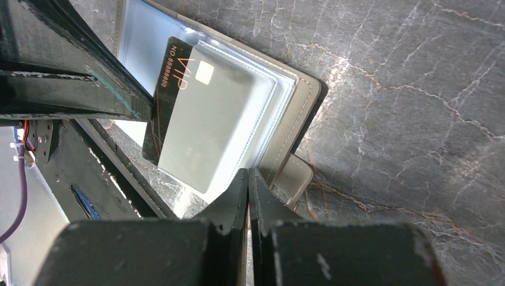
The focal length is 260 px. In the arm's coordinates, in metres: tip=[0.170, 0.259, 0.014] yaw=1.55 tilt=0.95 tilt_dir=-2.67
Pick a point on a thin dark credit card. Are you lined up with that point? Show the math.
Thin dark credit card: pixel (172, 83)
Going straight down, the gripper lands at: (256, 171)
Error right in the picture ≈ -0.040 m
Error up in the picture ≈ 0.052 m
Picture right, in the arm's axes = (cos(yaw), sin(yaw)) = (cos(1.55), sin(1.55)) = (0.021, 1.000)
Picture up, in the arm's axes = (-sin(yaw), cos(yaw)) = (-1.000, 0.021)
Move = error right × picture right + error up × picture up = -0.040 × (0.021, 1.000) + 0.052 × (-1.000, 0.021) = (-0.053, -0.039) m
New position = tip + move = (0.170, 0.259) + (-0.053, -0.039) = (0.117, 0.220) m
Distance to move = √((-0.053)² + (-0.039)²) = 0.066 m
Lined up (within 0.02 m)? 0.066 ≥ 0.02, so no
